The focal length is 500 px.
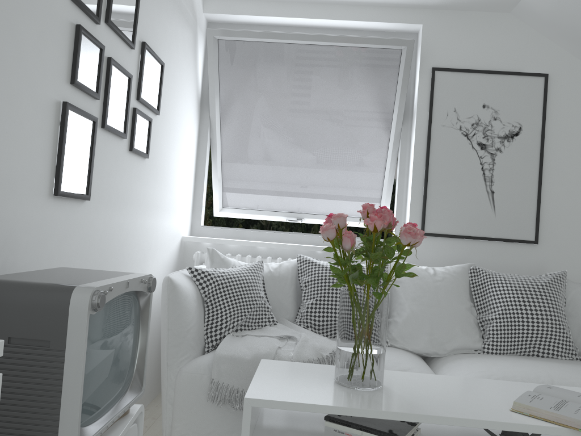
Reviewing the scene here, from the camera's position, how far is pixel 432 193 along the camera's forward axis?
3.18 metres

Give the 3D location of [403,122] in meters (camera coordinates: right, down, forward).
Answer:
(0.75, -0.64, 3.34)

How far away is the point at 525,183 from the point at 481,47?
2.96 ft

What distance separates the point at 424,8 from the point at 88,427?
3056mm

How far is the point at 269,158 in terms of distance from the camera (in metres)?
3.56

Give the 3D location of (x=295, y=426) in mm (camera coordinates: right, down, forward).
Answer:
(16, 669, 1619)

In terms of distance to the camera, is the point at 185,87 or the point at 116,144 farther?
the point at 185,87

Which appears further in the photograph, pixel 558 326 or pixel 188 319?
pixel 558 326

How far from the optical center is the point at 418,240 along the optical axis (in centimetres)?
159

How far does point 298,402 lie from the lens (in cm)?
144

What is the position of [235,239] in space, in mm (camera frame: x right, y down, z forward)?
(-360, 142, 3278)

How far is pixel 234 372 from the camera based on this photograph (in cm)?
212

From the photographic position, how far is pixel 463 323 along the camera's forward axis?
8.46 ft

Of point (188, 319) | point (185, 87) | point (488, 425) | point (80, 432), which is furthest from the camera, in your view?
point (185, 87)

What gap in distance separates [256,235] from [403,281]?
1.08 m

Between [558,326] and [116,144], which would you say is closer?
[116,144]

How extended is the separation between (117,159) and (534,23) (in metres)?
2.65

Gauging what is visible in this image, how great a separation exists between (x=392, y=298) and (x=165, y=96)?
1627mm

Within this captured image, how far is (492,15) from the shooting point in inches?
126

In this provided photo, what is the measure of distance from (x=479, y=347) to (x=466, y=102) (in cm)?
153

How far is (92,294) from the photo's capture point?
105cm

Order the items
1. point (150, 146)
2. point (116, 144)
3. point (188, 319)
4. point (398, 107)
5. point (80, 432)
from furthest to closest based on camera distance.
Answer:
1. point (398, 107)
2. point (150, 146)
3. point (188, 319)
4. point (116, 144)
5. point (80, 432)

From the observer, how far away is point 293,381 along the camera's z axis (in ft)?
5.38
